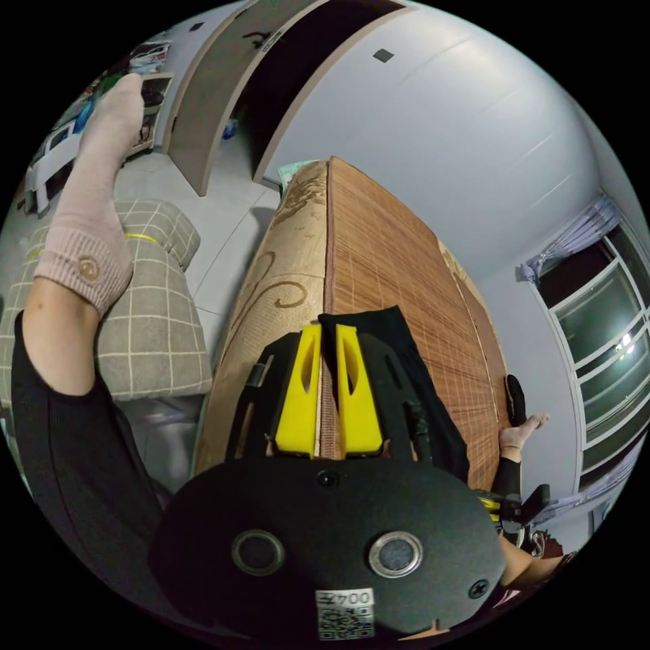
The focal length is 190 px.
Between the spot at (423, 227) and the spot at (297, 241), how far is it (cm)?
Looks like 115.9 cm.
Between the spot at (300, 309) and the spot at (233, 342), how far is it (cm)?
Looks like 13.3 cm.
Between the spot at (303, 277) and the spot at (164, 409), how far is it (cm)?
Looks like 48.5 cm.
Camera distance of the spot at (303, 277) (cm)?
The depth is 32.6 cm.
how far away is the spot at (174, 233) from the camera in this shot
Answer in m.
Around 0.283 m.
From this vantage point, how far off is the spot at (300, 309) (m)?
I'd estimate 0.292 m.
